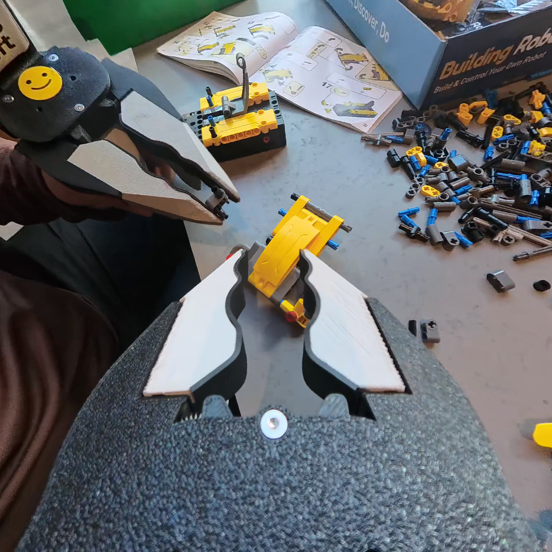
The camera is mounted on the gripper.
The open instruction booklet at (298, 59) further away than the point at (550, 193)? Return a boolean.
True
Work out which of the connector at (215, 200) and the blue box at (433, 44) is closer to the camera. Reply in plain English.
the connector
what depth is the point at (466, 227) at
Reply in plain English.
About 7.1 in.
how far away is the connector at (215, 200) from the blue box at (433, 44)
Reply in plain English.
I'd say 9.2 in.
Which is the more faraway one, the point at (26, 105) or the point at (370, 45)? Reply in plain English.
The point at (370, 45), by depth.
